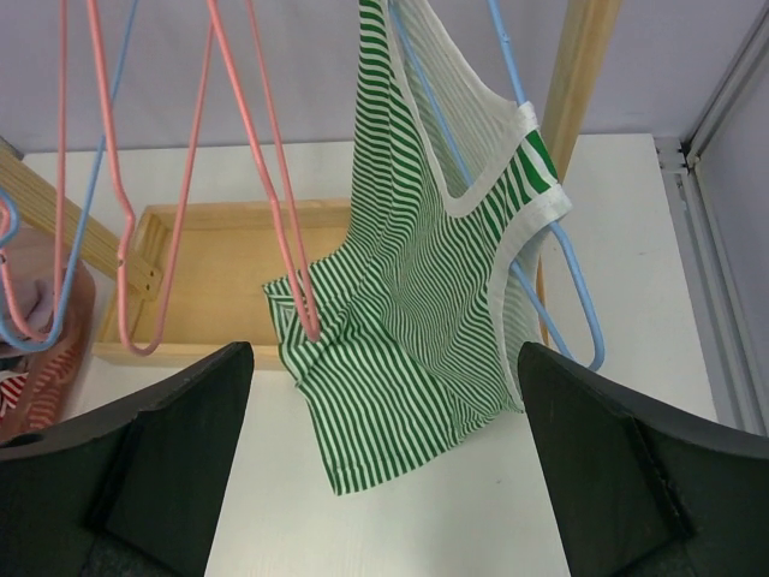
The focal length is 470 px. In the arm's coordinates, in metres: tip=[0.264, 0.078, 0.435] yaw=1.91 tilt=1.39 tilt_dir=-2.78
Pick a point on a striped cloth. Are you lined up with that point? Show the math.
Striped cloth: pixel (428, 321)
Going straight down, the gripper lands at: (442, 501)
Error right in the picture ≈ 0.002 m
Error up in the picture ≈ 0.141 m
Picture right, in the arm's axes = (cos(yaw), sin(yaw)) = (cos(1.91), sin(1.91)) = (-0.333, 0.943)
Picture up, in the arm's axes = (-sin(yaw), cos(yaw)) = (-0.943, -0.333)
Move = error right × picture right + error up × picture up = 0.002 × (-0.333, 0.943) + 0.141 × (-0.943, -0.333) = (-0.134, -0.045) m
Target = tip + move = (0.264, 0.078) + (-0.134, -0.045) = (0.130, 0.033) m
Distance to move = √((-0.134)² + (-0.045)²) = 0.141 m
Lined up (within 0.02 m)? 0.141 ≥ 0.02, so no
